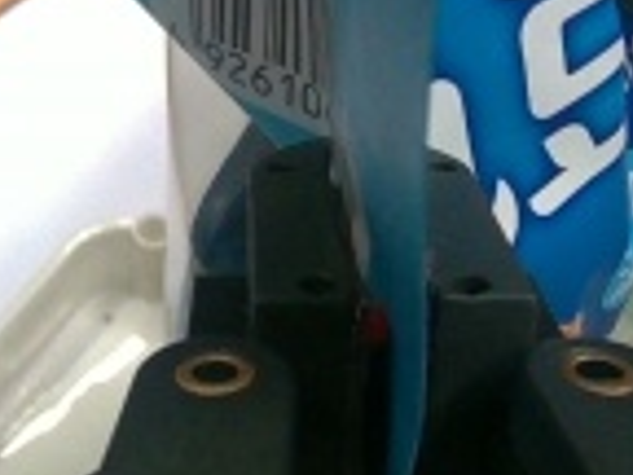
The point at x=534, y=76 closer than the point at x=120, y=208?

yes

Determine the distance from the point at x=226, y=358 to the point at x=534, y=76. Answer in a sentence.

In the real scene, the point at x=226, y=358 and the point at x=534, y=76 are separated by 6.2 centimetres, point to point.

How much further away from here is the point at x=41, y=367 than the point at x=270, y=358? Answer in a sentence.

Taking the point at x=270, y=358 as the reference, the point at x=41, y=367 is farther away by 28.0 centimetres.

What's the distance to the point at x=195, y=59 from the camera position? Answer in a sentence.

In camera coordinates, the point at x=195, y=59 has a depth of 15.3 centimetres.

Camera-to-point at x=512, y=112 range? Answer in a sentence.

The point at x=512, y=112 is at a depth of 12.0 centimetres.

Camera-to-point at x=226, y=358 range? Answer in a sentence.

The depth at the point at x=226, y=358 is 7.6 centimetres.

